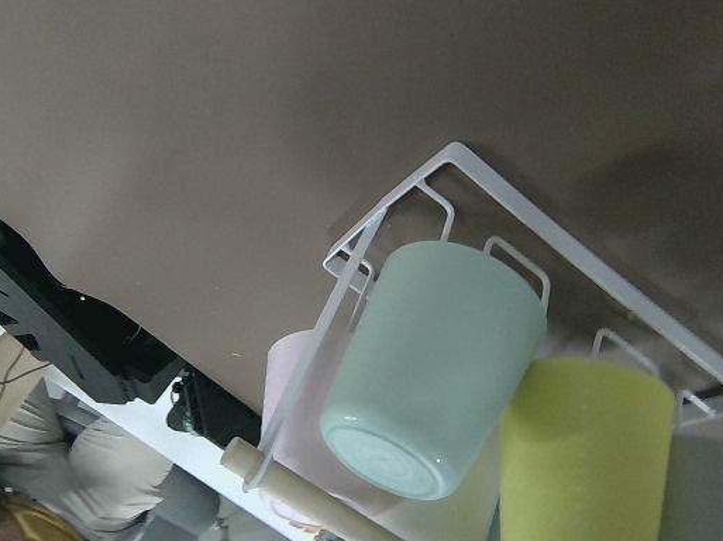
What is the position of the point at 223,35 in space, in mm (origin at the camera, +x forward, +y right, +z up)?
(328, -69, 116)

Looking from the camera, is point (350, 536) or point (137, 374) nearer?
point (350, 536)

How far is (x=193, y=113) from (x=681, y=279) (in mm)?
276

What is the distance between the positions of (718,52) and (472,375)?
15.0cm

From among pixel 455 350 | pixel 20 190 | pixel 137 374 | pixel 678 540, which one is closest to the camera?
pixel 455 350

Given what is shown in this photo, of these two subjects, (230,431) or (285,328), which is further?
(230,431)

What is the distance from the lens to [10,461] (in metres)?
1.475

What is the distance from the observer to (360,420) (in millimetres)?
239

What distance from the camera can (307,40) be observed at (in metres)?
0.312

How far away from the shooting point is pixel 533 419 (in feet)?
0.899

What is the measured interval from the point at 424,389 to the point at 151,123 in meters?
0.254

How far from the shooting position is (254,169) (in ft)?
1.287

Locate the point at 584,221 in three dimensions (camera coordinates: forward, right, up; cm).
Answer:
(33.0, 11.0, 2.4)

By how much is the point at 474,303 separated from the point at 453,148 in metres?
0.097

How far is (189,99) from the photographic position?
1.209ft

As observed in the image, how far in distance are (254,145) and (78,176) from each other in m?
0.167

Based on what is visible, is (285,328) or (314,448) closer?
(314,448)

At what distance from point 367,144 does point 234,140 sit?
0.084 meters

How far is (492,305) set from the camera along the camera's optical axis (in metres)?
0.255

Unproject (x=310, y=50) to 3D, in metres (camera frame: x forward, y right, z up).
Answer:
(0.316, -0.024, 0.105)

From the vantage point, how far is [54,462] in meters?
1.501

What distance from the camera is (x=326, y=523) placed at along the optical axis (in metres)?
0.276

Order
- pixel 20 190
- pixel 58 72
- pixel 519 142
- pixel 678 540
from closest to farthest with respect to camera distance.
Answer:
1. pixel 678 540
2. pixel 519 142
3. pixel 58 72
4. pixel 20 190
